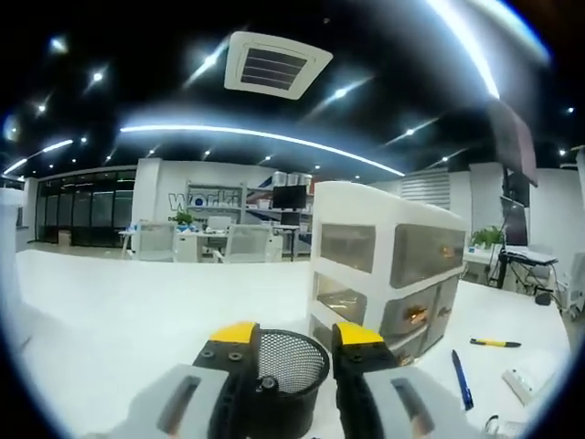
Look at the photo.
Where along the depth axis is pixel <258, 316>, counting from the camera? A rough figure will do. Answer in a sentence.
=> In this image, the depth of pixel <258, 316> is roughly 37 centimeters.
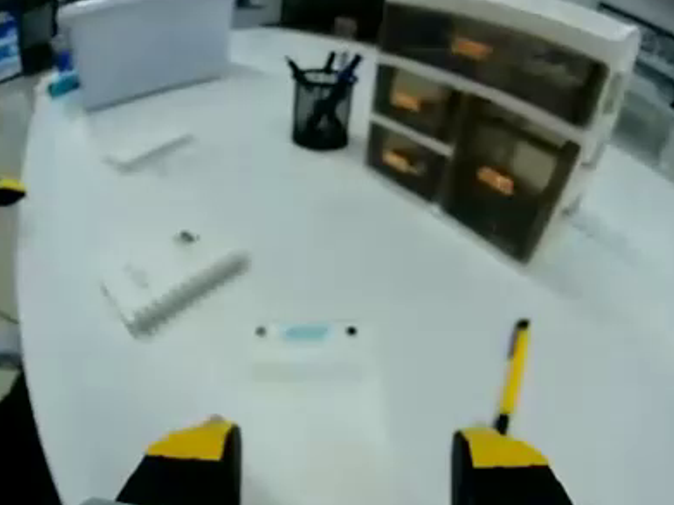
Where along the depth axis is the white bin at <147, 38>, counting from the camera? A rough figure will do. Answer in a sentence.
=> In this image, the depth of the white bin at <147, 38> is roughly 57 centimeters.
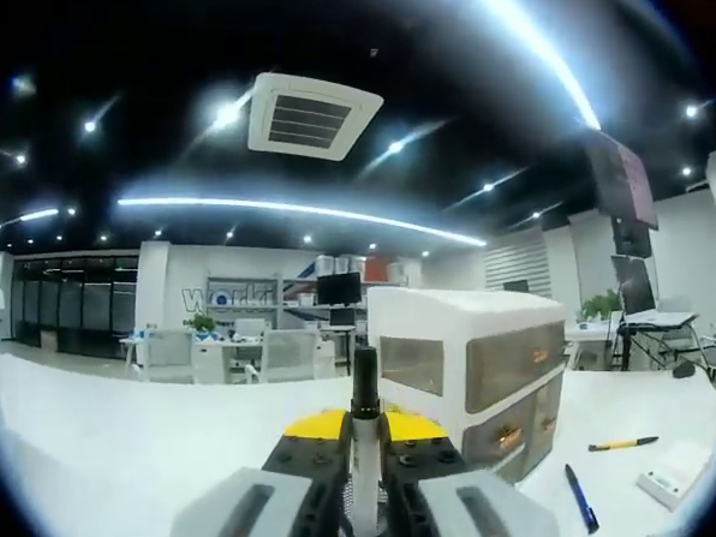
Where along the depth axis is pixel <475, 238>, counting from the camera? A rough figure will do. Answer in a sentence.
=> In this image, the depth of pixel <475, 238> is roughly 500 centimeters.
